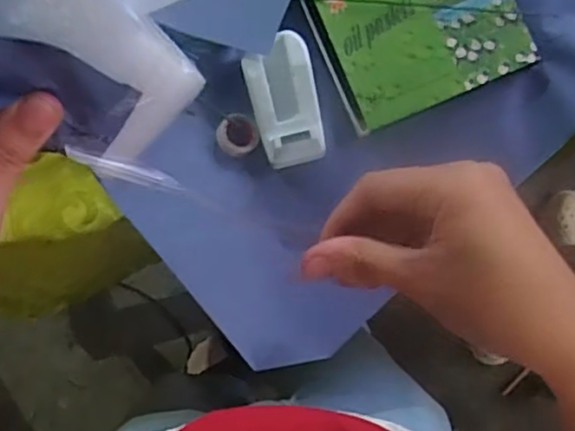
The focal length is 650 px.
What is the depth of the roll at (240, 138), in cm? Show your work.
Endpoints: (214, 135), (259, 135)
Physical span ≈ 3.7 cm
Span in the image = 259 − 214 = 45 px
Distance from the camera = focal length × physical span / span in the image = 650 × 3.7 / 45 = 53.4 cm
